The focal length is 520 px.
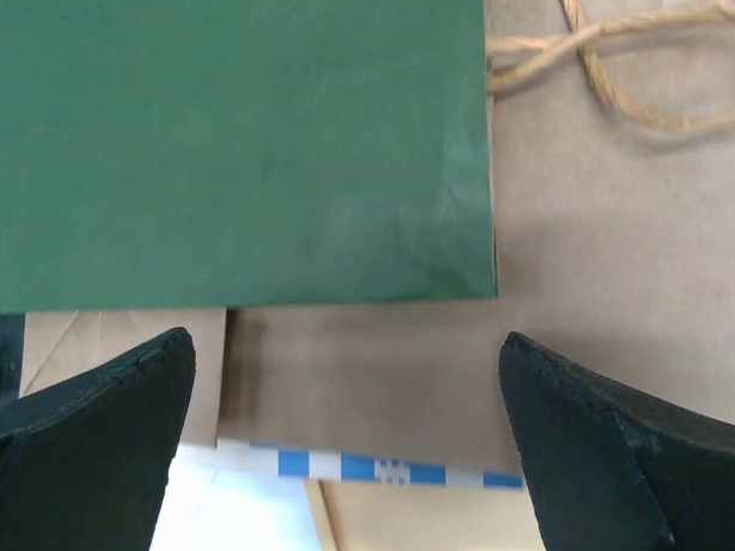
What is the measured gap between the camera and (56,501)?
0.257 ft

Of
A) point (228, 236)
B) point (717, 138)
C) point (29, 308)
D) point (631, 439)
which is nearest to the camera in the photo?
point (631, 439)

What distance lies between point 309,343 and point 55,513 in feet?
0.316

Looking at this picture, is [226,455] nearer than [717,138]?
No

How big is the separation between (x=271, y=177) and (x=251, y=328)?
0.173 feet

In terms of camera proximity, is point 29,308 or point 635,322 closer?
point 635,322

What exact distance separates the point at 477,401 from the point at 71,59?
200 millimetres

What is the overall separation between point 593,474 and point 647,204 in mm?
73

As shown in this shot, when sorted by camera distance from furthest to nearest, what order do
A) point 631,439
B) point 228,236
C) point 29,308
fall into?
point 29,308, point 228,236, point 631,439

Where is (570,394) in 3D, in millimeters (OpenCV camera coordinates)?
(40, 24, 102)

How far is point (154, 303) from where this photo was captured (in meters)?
0.171

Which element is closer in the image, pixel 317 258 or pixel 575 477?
pixel 575 477

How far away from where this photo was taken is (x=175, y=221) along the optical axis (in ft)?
0.566

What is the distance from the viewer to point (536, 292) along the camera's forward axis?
0.460 feet

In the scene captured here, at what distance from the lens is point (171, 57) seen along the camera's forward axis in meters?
0.182

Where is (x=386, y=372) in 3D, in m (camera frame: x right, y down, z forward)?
(0.006, 0.029, 0.156)

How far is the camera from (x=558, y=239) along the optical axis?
140 millimetres

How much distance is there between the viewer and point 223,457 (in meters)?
0.185

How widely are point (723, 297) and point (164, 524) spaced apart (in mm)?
225

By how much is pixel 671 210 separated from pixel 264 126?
0.119 metres

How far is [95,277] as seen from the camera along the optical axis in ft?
0.596

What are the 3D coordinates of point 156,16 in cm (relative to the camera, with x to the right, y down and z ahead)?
(-7.9, -9.6, 18.8)

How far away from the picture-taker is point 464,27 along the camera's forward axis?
5.75 inches
